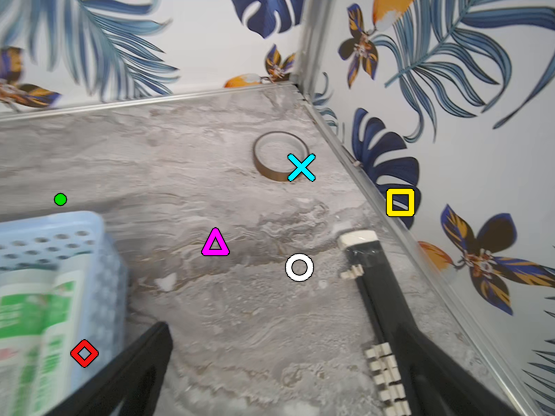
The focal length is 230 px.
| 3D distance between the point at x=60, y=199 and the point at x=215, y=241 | 0.203 m |
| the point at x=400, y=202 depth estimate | 0.375 m |
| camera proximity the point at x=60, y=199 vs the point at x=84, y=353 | the point at x=84, y=353 |
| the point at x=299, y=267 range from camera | 0.294 m |
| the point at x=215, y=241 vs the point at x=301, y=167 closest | the point at x=215, y=241 |
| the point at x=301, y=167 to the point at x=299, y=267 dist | 0.151 m |
